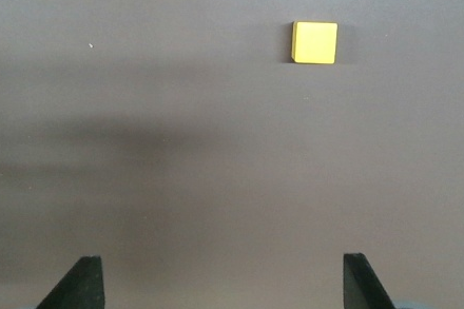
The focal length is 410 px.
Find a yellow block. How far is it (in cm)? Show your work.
Pixel: (314, 39)
Edge pixels: (292, 41), (335, 43)
Size in the image = sqrt((335 - 292)^2 + (43 - 41)^2) = 43 px
Actual size: about 5.4 cm
Depth = focal length * actual size / size in the image = 410 * 5.4 / 43 = 51.5 cm
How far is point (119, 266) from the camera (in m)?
0.639
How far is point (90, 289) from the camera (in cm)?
14.0
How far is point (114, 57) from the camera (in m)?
0.561
